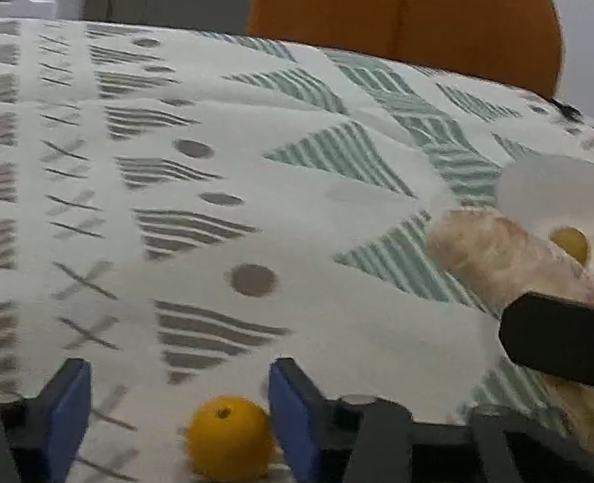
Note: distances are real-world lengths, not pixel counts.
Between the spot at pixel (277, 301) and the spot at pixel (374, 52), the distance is 587 mm.
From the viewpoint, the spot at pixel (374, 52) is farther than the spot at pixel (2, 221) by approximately 529 mm.
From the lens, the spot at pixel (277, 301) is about 225 mm away.
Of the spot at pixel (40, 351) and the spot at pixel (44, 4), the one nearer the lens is the spot at pixel (40, 351).
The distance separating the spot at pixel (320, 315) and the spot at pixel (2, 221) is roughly 125 mm.
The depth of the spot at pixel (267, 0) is 588 mm.
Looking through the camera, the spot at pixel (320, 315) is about 226 mm away.
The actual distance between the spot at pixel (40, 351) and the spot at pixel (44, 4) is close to 1502 mm.
